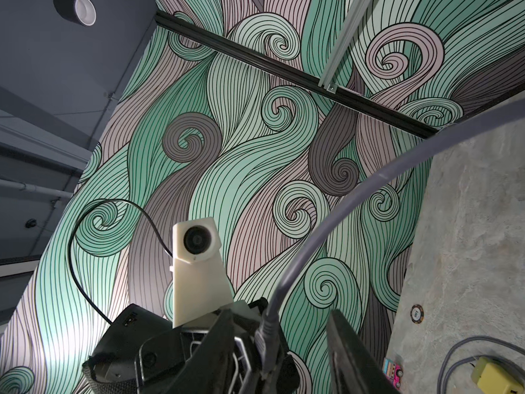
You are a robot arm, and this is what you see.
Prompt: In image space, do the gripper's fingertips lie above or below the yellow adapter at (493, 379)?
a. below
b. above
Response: b

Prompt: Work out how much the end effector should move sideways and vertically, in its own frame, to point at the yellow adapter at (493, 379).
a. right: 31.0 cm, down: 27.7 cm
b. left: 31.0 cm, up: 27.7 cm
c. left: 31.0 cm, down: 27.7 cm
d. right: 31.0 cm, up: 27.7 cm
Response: a

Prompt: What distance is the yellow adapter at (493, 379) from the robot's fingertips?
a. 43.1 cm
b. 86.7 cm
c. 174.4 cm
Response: a

